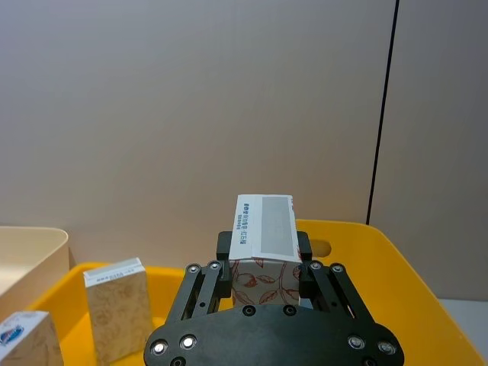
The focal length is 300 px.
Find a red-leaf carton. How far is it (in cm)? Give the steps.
Position in the image: (264, 259)
Endpoints: (230, 250), (298, 248)
Span in pixels = sqrt((298 - 230)^2 + (250 - 248)^2) = 68 px
Real span ≈ 3.5 cm
Distance from the camera = focal length * real span / span in pixels = 300 * 3.5 / 68 = 15.4 cm
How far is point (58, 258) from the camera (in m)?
0.419
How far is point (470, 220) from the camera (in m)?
0.417
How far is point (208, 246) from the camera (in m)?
0.464
